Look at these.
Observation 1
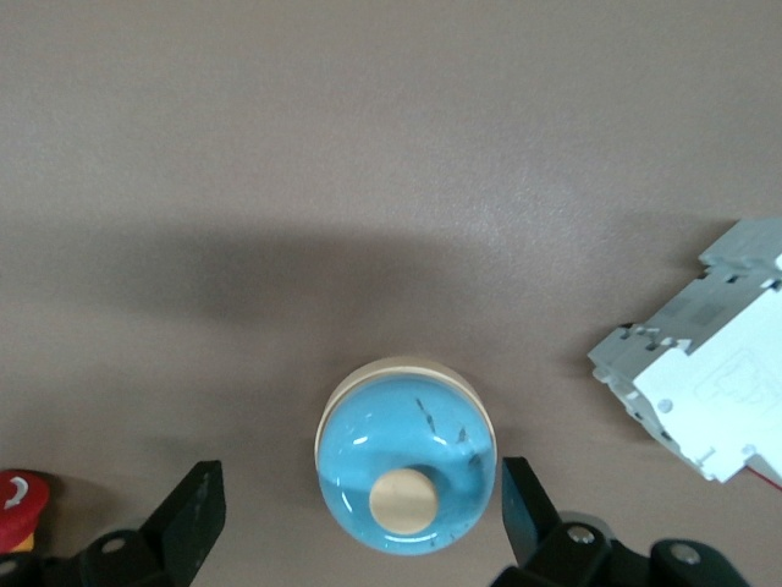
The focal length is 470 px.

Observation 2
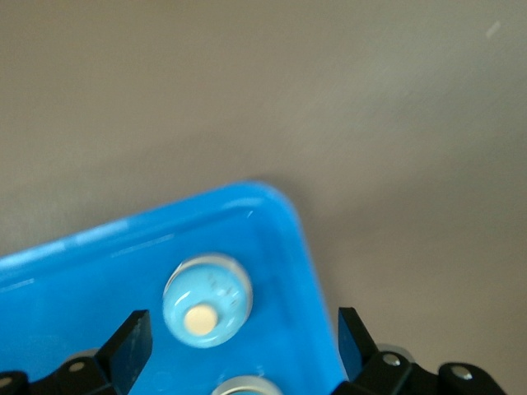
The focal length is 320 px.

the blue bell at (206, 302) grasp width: 61 mm.
